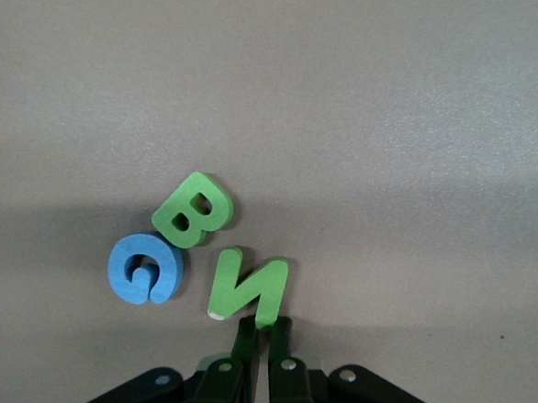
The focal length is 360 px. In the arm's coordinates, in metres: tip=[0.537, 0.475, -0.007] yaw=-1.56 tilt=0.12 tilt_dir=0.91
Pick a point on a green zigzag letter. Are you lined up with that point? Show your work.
Green zigzag letter: at (266, 284)
Where the gripper would land: (265, 337)
Offset right in the picture: about 0.003 m
Offset up in the picture: about 0.028 m
Picture right, in the arm's axes = (cos(yaw), sin(yaw)) = (cos(-1.56), sin(-1.56)) = (0.011, -1.000)
Picture up, in the arm's axes = (-sin(yaw), cos(yaw)) = (1.000, 0.011)
Move = offset right * picture right + offset up * picture up = 0.003 * (0.011, -1.000) + 0.028 * (1.000, 0.011) = (0.028, -0.003) m
New position = tip + move = (0.537, 0.475) + (0.028, -0.003) = (0.565, 0.472) m
Length of the move = sqrt(0.028^2 + (-0.003)^2) = 0.028 m
Lined up (within 0.02 m)? 0.028 >= 0.02, so no
